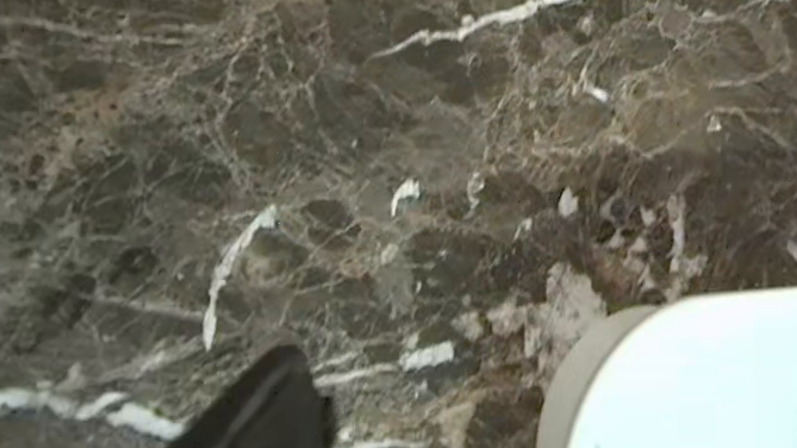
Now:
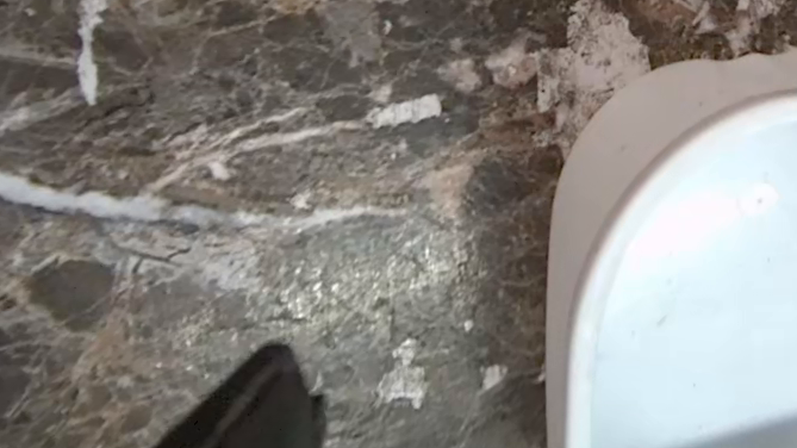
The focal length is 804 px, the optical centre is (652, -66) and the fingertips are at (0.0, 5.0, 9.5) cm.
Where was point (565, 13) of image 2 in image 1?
[544, 275]
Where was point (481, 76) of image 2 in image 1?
[484, 327]
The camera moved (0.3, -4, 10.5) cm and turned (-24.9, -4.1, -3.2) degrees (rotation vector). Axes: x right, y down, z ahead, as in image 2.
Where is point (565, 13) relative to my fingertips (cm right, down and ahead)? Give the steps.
Same point in image 1: (544, 275)
Lens distortion: small, but non-square pixels can throw off triangulation
Depth: about 21.6 cm
Right of the camera = (x - centre x) * depth / focal length = (565 - 652) * 21.6 / 804 = -2.3 cm
Down from the camera = (y - centre y) * depth / focal length = (13 - (-66)) * 21.6 / 804 = 2.1 cm
Offset = (right, down, depth) - fingertips = (-2.3, 2.1, 21.6) - (0.0, 5.0, 9.5) = (-2.3, -2.9, 12.1) cm
Would the fingertips close on that exact spot? no
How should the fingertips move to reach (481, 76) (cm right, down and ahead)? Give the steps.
Same point in image 1: (484, 327)
Lens distortion: small, but non-square pixels can throw off triangulation
Depth: about 21.0 cm
Right of the camera: about -4.5 cm
Down from the camera: about 3.5 cm
Offset = (right, down, depth) - fingertips = (-4.5, 3.5, 21.0) - (0.0, 5.0, 9.5) = (-4.5, -1.5, 11.5) cm
Would the fingertips close on that exact spot? no
